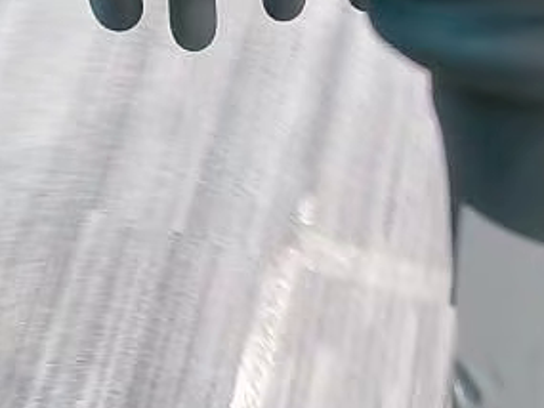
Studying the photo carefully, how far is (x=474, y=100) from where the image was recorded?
0.062m

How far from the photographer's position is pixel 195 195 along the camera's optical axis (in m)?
0.551

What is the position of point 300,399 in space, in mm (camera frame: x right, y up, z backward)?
(25, -188, -607)

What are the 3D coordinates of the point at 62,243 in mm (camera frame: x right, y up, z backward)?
(-180, -32, -486)

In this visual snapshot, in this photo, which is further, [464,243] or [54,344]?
[54,344]

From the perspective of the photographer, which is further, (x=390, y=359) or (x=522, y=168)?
(x=390, y=359)

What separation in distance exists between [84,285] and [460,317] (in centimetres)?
46.0

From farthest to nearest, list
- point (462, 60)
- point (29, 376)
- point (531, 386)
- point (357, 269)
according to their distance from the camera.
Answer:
point (357, 269)
point (29, 376)
point (531, 386)
point (462, 60)

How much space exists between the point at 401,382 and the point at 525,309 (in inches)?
25.20

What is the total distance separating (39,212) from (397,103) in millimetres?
426

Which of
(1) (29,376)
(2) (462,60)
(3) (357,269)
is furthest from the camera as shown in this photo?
(3) (357,269)

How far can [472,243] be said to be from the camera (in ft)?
0.236

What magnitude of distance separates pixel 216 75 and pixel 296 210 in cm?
16.4

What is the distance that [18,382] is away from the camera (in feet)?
1.539

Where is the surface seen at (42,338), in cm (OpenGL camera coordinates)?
(-18.9, -10.9, -47.8)

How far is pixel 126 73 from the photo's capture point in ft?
1.692

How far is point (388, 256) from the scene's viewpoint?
674 millimetres

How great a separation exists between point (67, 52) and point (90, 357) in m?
0.265

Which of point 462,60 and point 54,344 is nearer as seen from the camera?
point 462,60

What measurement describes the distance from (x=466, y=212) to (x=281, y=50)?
0.559 m

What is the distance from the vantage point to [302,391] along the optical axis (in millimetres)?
609

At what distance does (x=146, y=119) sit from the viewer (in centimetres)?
52.5

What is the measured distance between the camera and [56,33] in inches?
18.99
